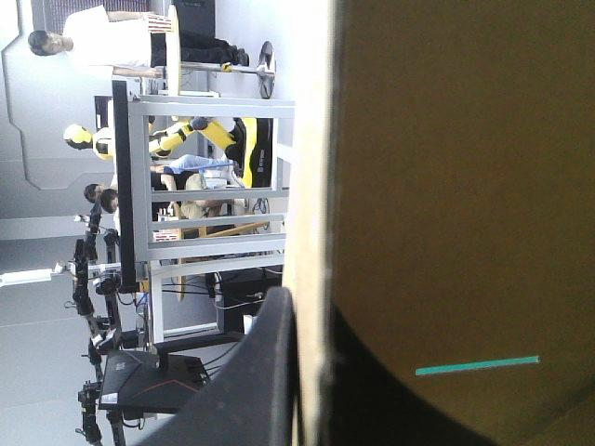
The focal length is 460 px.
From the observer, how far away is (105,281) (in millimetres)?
1453

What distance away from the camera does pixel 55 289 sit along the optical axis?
365.8 centimetres

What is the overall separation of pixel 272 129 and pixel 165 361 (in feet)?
5.203

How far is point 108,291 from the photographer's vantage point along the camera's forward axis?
1439 millimetres

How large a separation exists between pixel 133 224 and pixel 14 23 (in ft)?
11.242

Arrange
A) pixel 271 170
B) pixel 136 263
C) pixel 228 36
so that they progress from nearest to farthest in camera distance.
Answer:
1. pixel 136 263
2. pixel 271 170
3. pixel 228 36

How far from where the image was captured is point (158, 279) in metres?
1.467

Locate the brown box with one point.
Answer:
(465, 186)

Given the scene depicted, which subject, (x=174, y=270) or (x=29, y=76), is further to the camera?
(x=29, y=76)

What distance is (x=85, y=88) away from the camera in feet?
13.570

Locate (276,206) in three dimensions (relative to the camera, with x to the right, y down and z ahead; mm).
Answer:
(-105, 41, 2800)

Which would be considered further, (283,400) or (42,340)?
(42,340)

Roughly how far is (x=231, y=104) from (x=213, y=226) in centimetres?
87.3

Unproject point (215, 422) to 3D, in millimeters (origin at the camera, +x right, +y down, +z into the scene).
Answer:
(-11, 31, 64)

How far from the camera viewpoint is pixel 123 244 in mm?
1324

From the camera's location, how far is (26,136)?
411.0 cm

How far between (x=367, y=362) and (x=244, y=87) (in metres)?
3.498

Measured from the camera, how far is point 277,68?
2.883 m
